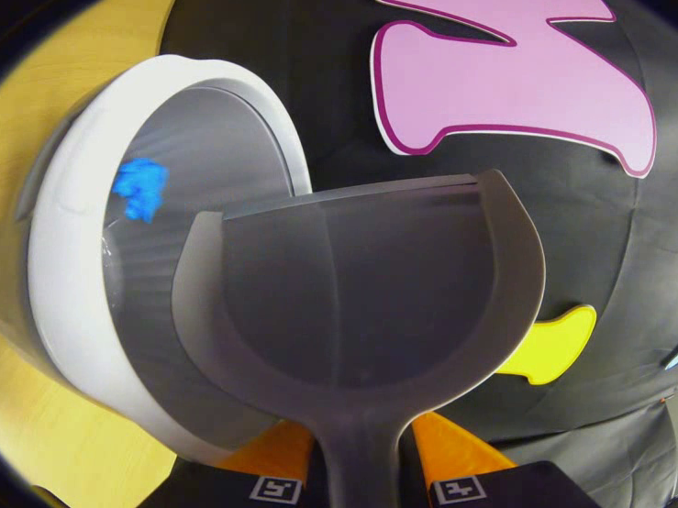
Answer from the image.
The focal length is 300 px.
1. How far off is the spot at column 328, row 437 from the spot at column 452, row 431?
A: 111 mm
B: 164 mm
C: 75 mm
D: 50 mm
D
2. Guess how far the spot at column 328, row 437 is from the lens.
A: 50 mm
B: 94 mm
B
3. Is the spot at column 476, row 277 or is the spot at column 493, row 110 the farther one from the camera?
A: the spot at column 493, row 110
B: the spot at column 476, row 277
A
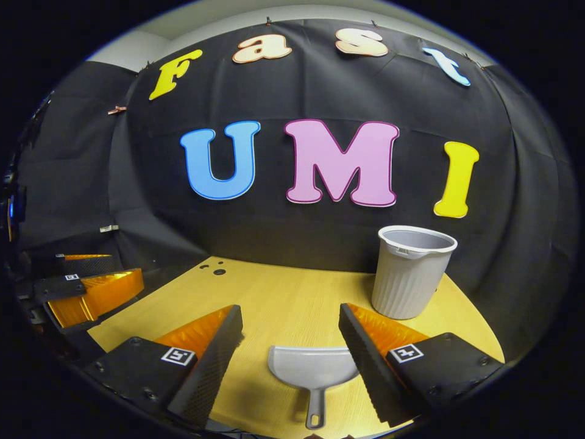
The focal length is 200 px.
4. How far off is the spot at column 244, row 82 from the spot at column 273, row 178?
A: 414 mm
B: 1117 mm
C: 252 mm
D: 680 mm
A
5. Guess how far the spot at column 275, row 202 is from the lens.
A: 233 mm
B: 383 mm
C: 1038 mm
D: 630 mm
D
